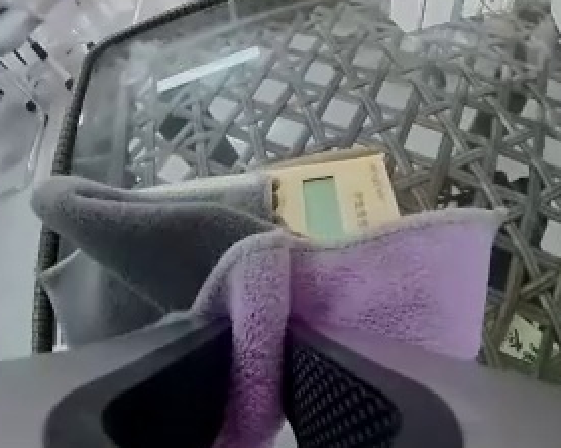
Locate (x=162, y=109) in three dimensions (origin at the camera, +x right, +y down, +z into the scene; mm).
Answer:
(-94, -89, 217)

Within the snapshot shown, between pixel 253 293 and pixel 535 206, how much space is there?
16.7cm

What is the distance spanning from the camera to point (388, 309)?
0.105 metres

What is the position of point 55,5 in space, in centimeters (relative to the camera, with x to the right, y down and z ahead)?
(-117.7, -110.0, 107.0)

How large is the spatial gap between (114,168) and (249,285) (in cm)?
17.4

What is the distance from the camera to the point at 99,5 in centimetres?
171.6

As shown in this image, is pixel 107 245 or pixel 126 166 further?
pixel 126 166

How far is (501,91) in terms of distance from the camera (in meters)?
0.171

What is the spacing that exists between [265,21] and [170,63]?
0.312 feet

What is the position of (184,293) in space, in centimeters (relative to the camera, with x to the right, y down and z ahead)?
(-3.7, 2.8, 11.6)

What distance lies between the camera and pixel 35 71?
4.697 ft

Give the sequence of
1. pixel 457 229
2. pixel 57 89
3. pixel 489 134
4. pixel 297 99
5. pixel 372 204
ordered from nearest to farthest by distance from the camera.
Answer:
pixel 457 229 → pixel 372 204 → pixel 489 134 → pixel 297 99 → pixel 57 89

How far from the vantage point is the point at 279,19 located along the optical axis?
0.755 ft

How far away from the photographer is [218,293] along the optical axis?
0.095 metres

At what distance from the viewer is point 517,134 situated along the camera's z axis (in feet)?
0.524

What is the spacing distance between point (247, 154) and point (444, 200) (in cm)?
12.4

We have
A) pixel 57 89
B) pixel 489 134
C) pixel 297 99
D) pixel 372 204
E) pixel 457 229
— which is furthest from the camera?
pixel 57 89

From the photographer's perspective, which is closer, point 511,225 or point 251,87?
point 511,225

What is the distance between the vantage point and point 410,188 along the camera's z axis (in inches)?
6.57

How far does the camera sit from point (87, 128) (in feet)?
0.731

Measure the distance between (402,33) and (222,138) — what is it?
0.166m

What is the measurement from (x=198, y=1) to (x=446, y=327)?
0.334 meters

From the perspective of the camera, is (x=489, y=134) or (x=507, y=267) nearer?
(x=507, y=267)
